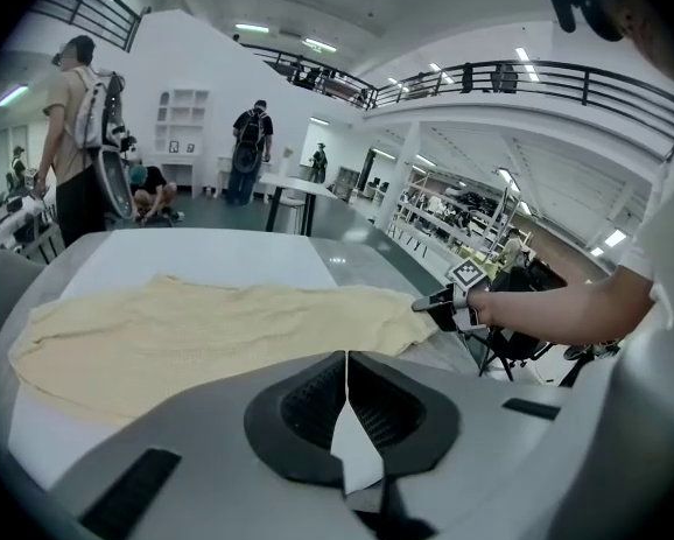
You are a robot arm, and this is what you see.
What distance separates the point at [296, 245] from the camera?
Maybe 60.3 cm.
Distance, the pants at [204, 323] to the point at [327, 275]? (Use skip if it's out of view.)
32.3 cm
